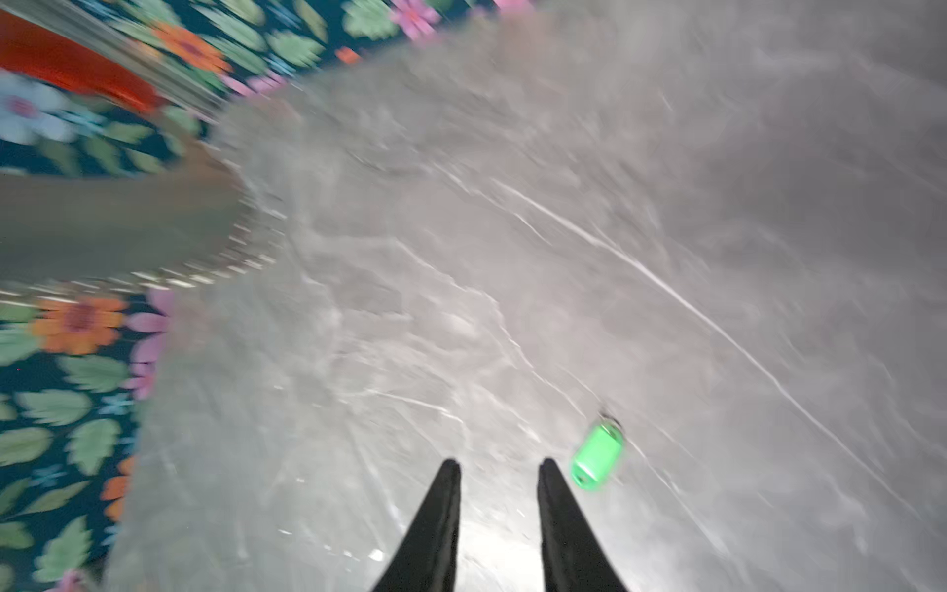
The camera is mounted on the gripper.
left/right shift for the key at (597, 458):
Right 8 centimetres.
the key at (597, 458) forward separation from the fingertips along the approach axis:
10 centimetres.
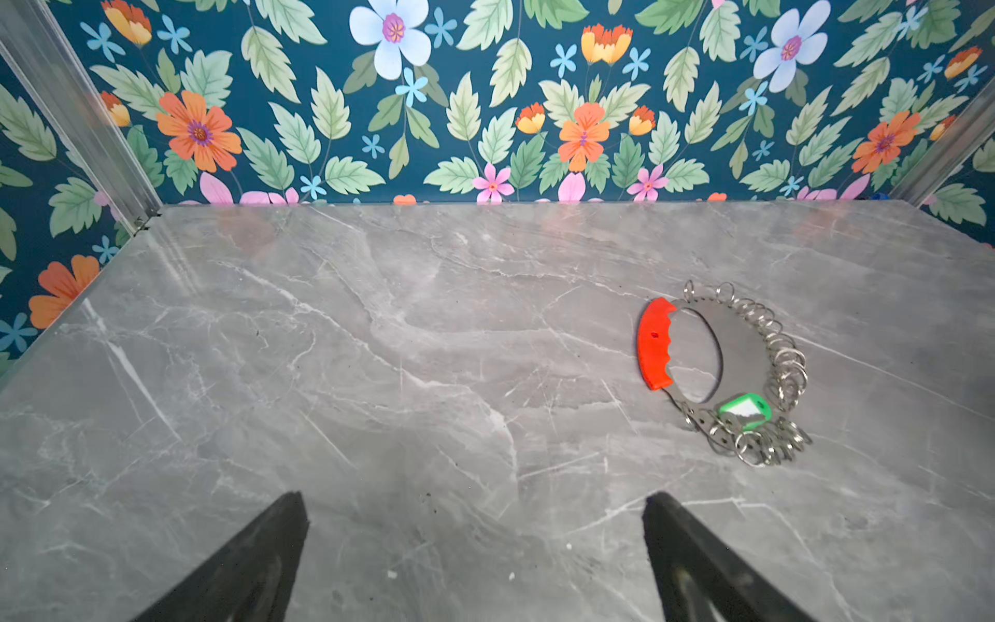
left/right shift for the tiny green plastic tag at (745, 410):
Right 22 centimetres.
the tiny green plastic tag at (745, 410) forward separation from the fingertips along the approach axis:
16 centimetres.
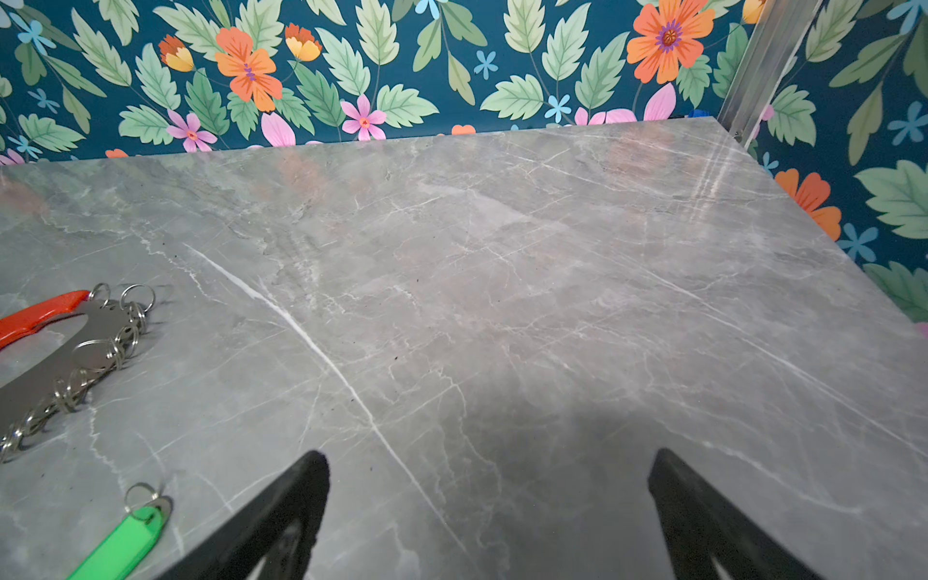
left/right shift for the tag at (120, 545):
Left 17 centimetres.
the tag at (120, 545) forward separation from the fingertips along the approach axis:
2 centimetres.
